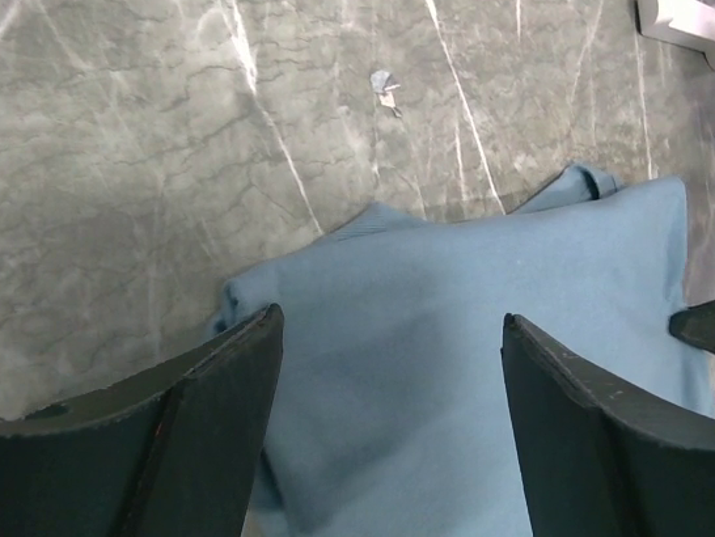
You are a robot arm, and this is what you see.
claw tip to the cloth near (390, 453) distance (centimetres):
5.0
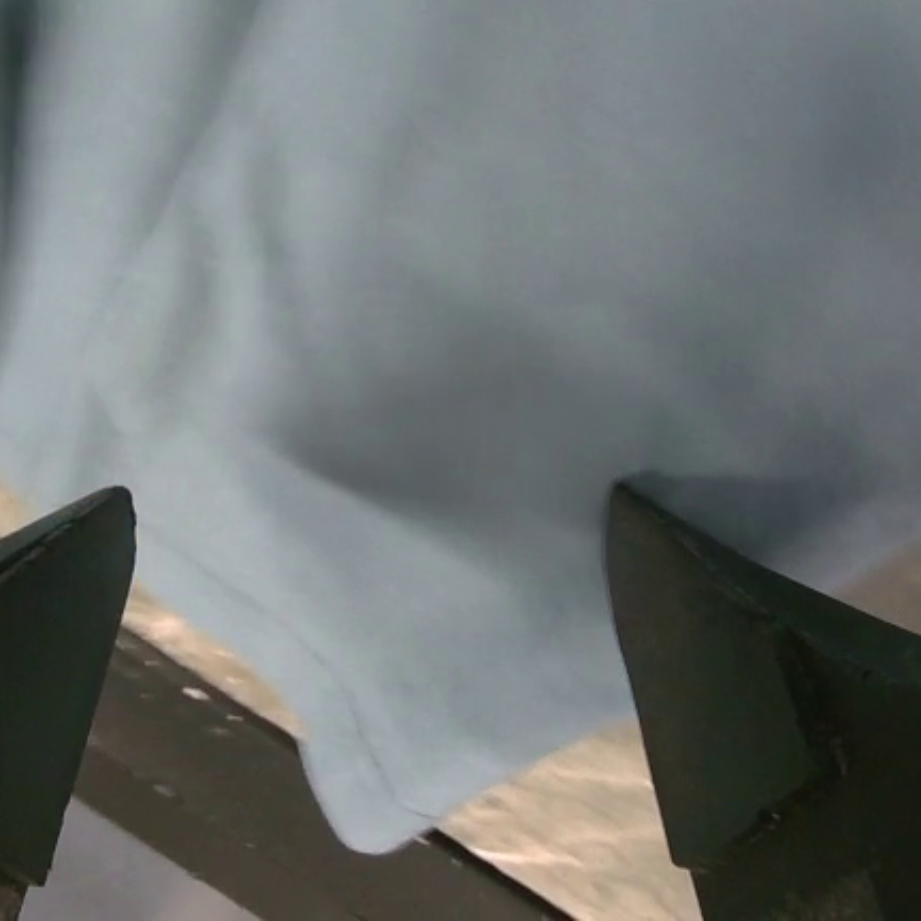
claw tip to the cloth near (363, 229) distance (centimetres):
4.9
